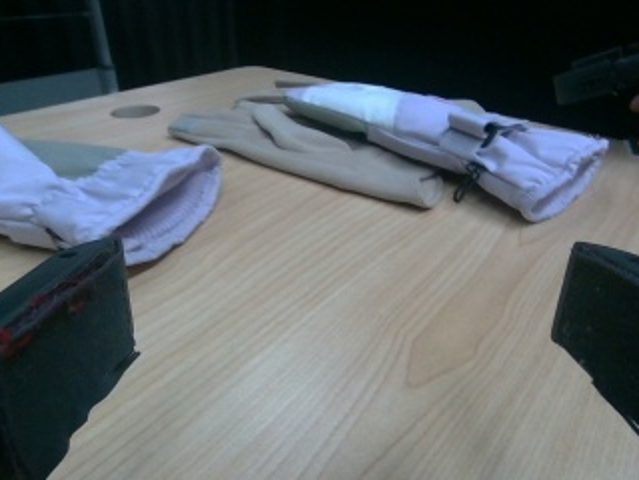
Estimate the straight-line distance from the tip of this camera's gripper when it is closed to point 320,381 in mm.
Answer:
67

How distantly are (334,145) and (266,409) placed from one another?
228 mm

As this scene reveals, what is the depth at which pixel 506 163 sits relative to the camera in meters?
0.267

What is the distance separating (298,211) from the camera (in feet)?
0.900

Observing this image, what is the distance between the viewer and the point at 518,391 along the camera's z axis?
163 mm

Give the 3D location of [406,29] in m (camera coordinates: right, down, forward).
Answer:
(0.119, -0.291, 0.602)

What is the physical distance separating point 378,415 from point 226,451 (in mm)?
53

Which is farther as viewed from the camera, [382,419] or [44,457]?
[382,419]

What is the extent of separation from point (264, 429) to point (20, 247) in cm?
17.8

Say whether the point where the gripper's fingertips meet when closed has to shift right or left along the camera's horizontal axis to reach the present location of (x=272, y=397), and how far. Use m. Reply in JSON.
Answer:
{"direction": "left", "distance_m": 0.022}

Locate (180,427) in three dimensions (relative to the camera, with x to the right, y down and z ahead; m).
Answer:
(-0.047, 0.063, 0.144)

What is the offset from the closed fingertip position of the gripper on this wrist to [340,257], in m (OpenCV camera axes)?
(0.006, 0.002, 0.119)

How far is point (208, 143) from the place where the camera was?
35.8cm

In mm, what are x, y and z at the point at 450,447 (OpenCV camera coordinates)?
(43, 68, 143)

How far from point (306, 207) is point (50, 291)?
21.8 centimetres

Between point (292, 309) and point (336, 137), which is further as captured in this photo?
point (336, 137)

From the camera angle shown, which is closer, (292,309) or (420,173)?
(292,309)

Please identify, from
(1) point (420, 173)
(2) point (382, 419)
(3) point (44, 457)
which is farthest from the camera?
(1) point (420, 173)

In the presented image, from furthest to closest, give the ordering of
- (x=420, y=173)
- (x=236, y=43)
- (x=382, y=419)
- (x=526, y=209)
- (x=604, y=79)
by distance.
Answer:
(x=236, y=43) → (x=604, y=79) → (x=420, y=173) → (x=526, y=209) → (x=382, y=419)

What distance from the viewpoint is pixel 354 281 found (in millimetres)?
216

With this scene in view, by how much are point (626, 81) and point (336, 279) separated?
0.276 metres

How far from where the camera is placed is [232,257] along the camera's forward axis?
0.753 feet

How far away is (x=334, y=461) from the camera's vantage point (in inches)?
5.39

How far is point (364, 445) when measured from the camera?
0.142 metres

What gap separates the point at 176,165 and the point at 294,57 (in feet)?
1.968

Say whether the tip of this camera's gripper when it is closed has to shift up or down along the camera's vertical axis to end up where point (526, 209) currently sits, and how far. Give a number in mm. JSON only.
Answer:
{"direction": "up", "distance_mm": 26}

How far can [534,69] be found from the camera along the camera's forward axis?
0.511 metres
